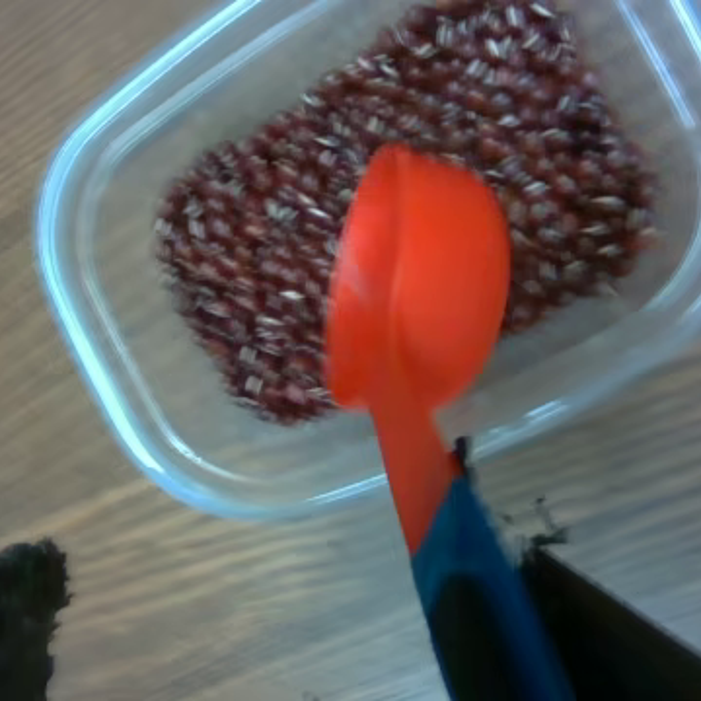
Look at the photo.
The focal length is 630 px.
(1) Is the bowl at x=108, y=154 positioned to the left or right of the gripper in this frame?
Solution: The bowl at x=108, y=154? left.
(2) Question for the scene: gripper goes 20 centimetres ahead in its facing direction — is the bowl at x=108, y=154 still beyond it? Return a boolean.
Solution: False
